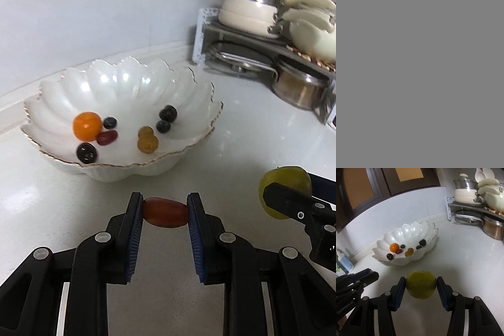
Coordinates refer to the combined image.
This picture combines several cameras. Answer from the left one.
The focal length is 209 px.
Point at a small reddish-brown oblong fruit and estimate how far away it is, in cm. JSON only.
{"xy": [165, 212], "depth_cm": 11.5}
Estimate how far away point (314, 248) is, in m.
0.076
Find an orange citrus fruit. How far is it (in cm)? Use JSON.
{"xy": [86, 127], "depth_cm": 27.5}
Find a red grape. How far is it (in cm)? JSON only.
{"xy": [107, 137], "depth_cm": 28.5}
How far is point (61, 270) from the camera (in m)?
0.062
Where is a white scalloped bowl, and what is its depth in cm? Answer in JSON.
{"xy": [58, 99], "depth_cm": 31.6}
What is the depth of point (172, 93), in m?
0.364
